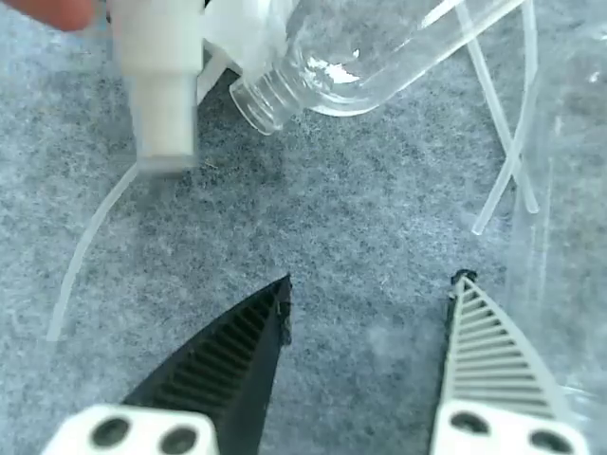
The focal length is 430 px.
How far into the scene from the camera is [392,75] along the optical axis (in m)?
0.133

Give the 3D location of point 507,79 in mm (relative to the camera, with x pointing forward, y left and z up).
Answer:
(127, -61, 44)

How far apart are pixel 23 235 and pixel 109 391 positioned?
62mm

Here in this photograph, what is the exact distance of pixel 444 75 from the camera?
0.428 ft

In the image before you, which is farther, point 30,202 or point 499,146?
point 30,202

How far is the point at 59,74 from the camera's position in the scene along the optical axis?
0.494 ft

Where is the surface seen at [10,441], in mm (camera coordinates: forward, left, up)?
(149, 103, -75)

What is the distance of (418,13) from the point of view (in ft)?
0.433

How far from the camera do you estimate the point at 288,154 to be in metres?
0.137

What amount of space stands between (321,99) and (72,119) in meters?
0.087

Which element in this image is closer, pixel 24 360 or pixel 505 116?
pixel 505 116

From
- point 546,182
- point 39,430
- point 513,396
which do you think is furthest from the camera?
point 39,430

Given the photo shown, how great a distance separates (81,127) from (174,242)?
53 mm

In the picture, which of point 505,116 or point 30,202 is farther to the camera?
point 30,202

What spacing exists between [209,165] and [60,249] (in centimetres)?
6.0

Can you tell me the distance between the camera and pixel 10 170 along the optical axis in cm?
15.2

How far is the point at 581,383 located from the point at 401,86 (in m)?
0.101

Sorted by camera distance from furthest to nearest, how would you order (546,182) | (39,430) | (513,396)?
(39,430), (546,182), (513,396)

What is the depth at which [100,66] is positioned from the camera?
0.148m

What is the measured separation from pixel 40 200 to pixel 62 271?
26 millimetres

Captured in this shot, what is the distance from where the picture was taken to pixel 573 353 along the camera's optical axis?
12.3 centimetres

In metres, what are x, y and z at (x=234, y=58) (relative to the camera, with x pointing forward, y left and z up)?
(0.125, 0.020, 0.049)

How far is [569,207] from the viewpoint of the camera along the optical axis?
0.124 metres
